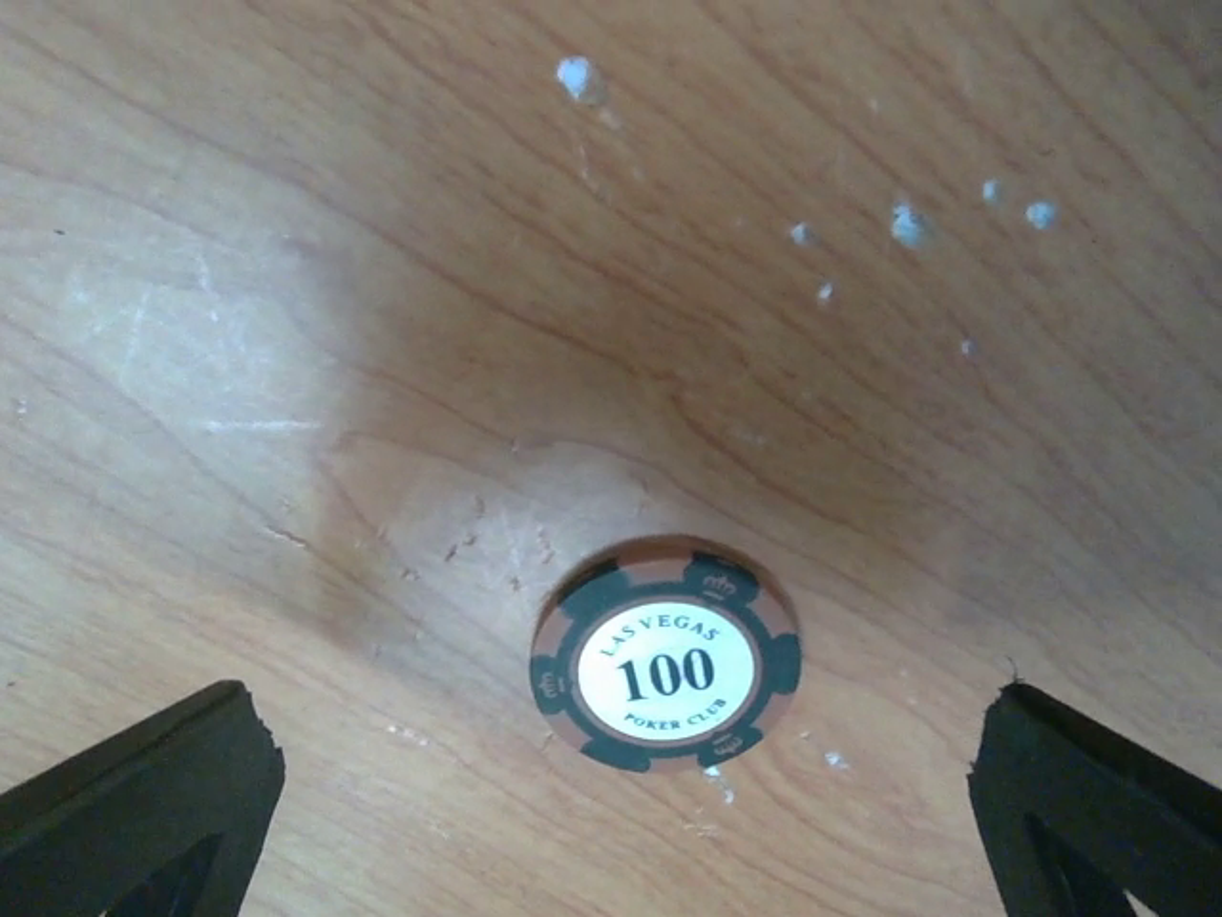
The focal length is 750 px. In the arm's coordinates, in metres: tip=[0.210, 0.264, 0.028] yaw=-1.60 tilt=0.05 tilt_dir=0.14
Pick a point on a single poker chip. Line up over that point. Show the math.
Single poker chip: at (663, 650)
Going straight down, the gripper lands at: (621, 654)
Offset right in the image ~ 0.006 m
Offset up in the image ~ 0.000 m
Image right, in the arm's axes = (cos(yaw), sin(yaw)) = (cos(-1.60), sin(-1.60)) = (-0.029, -1.000)
Image up, in the arm's axes = (-sin(yaw), cos(yaw)) = (1.000, -0.029)
Move = offset right * image right + offset up * image up = 0.006 * (-0.029, -1.000) + 0.000 * (1.000, -0.029) = (0.000, -0.006) m
Goal = tip + move = (0.210, 0.264) + (0.000, -0.006) = (0.210, 0.258) m
Length of the move = sqrt(0.000**2 + (-0.006)**2) = 0.006 m
Lined up before the move (within 0.02 m)? 0.006 < 0.02, so yes
